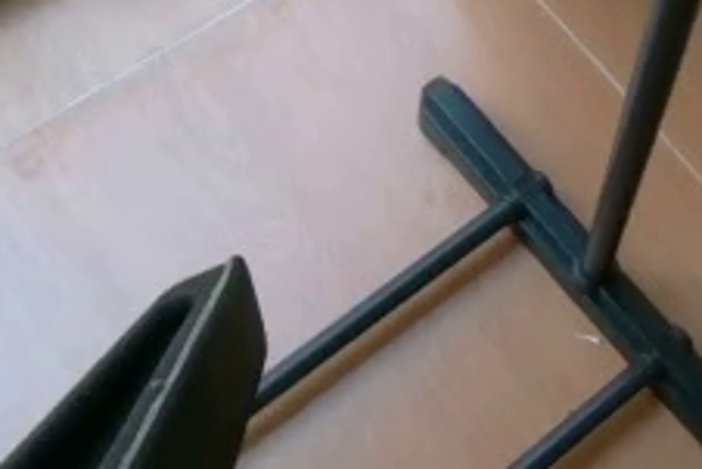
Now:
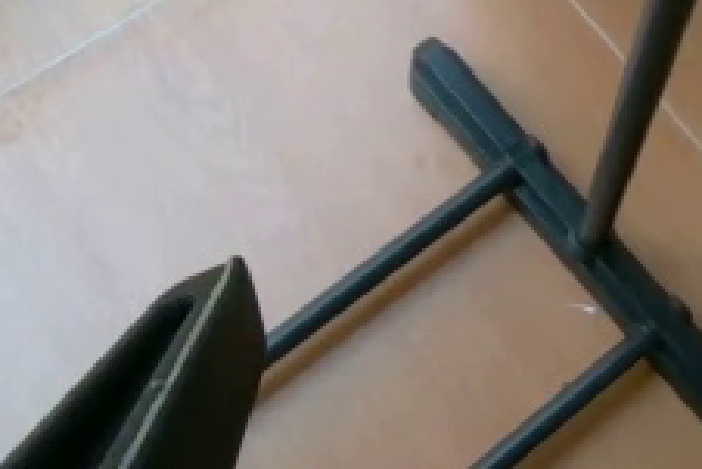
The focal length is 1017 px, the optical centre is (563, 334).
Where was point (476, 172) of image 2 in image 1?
[484, 205]
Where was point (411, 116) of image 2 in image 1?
[420, 152]
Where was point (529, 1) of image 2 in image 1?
[535, 42]
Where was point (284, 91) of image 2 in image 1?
[297, 129]
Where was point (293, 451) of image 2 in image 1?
out of view
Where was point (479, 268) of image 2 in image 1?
[487, 299]
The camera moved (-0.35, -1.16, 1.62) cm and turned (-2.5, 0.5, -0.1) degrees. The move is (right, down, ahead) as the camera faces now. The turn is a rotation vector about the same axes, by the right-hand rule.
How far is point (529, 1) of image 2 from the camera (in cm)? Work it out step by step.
In image 1: (535, 42)
Lens distortion: small
Without the rotation = (535, 42) rotated by (2.5, -0.5, 0.1) degrees = (526, -7)
Disparity in y = -7 - 1 = -8 px, too small to triangulate
Estimated depth: about 82.6 cm
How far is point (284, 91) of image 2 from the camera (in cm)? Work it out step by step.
In image 1: (297, 129)
Lens distortion: small
Without the rotation = (297, 129) rotated by (2.5, -0.5, 0.1) degrees = (285, 81)
Disparity in y = 81 - 91 = -10 px
Pixels from centre = 81 - 334 = -253 px
Depth = (focal length * move down - pixels from centre * move ahead) / disparity = (1017 * (-1.16) - (-253) * 1.62) / (-10) = (-1179.72 - (-409.86)) / (-10) = -769.86 / (-10) = 77.0 cm
